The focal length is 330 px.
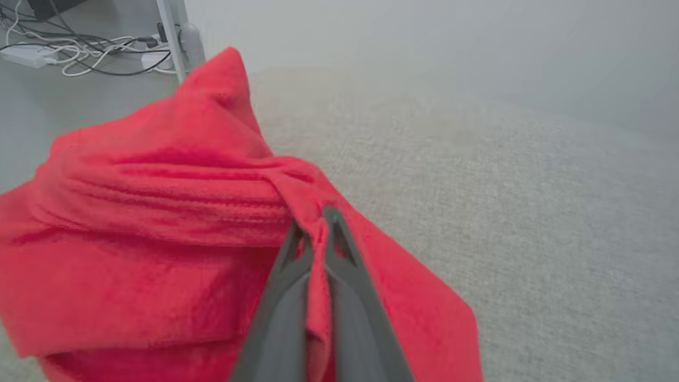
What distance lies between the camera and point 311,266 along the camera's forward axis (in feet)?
0.256

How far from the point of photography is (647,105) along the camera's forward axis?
0.489 meters

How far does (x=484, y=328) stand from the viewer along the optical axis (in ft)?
0.450

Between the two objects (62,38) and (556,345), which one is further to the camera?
(62,38)

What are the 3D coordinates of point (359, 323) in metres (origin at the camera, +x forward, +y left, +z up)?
(0.066, -0.004, -0.027)

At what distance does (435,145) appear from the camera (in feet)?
0.760

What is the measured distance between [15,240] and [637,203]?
0.321 m

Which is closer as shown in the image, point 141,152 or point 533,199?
point 141,152

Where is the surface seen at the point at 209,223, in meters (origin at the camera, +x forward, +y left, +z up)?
(0.110, 0.045, -0.011)

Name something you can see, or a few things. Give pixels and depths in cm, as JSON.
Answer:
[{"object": "red garment", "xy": [167, 232], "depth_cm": 11.1}]

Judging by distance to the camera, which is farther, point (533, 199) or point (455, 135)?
point (455, 135)

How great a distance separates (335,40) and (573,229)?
533 millimetres

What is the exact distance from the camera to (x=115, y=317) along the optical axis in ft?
0.348

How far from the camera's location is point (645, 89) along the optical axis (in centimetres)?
47.8

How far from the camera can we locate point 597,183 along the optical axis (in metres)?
0.210

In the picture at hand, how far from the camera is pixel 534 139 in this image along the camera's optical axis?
0.806ft

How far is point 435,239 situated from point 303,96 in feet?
0.589

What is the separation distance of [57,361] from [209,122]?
106 mm
